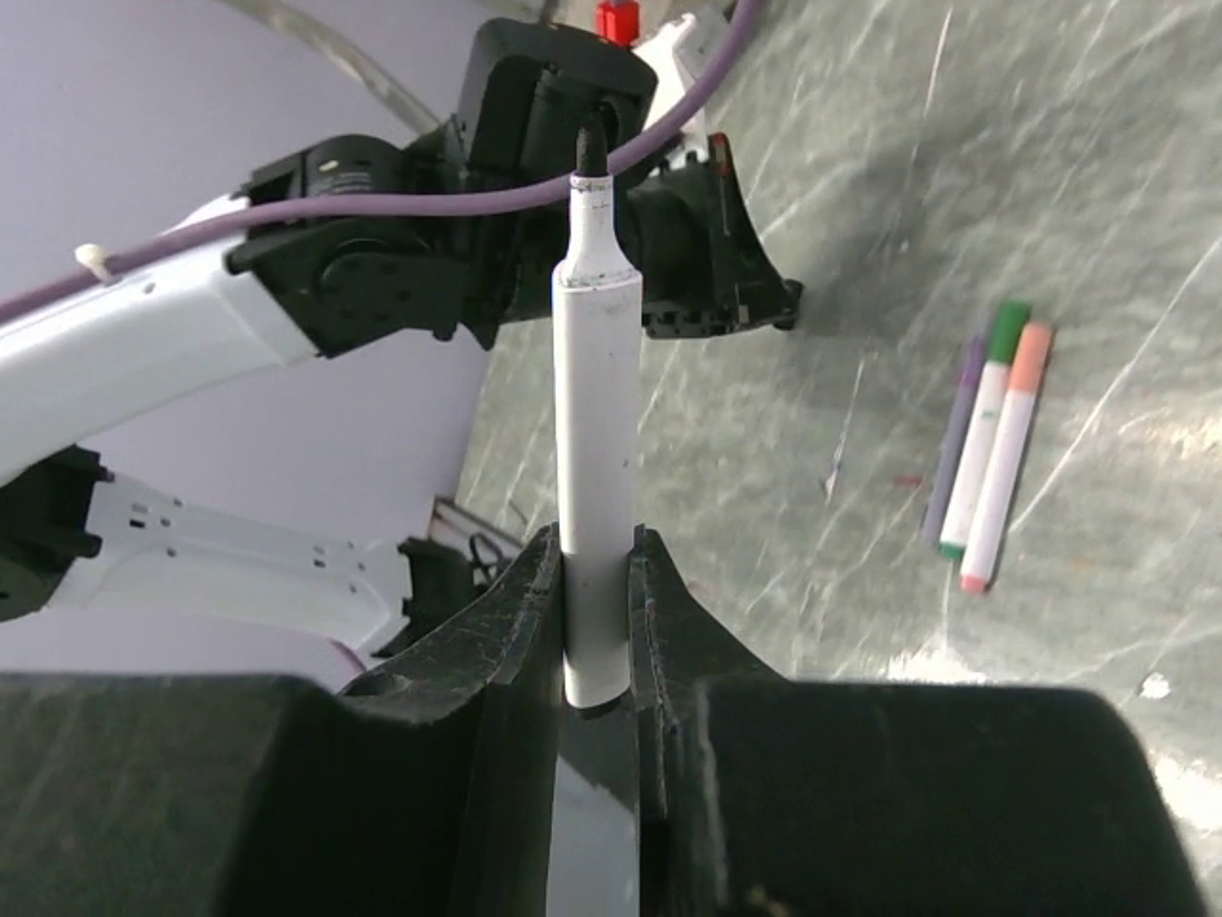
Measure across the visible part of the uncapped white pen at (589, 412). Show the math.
Real span ≈ 1.3 cm
Edges: (556, 412), (638, 412)
Span in pixels = 638 - 556 = 82 px
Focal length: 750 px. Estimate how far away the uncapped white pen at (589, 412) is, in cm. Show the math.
Distance from the camera = focal length × real span / span in pixels = 750 × 1.3 / 82 = 11.9 cm
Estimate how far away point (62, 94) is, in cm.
62.2
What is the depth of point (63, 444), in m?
0.322
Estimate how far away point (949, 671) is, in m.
0.345
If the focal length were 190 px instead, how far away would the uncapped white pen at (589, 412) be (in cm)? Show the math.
Distance from the camera = focal length × real span / span in pixels = 190 × 1.3 / 82 = 3.0 cm
